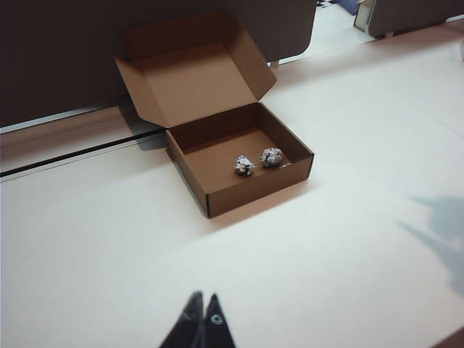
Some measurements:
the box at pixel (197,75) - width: 24.0 cm
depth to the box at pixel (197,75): 68.8 cm
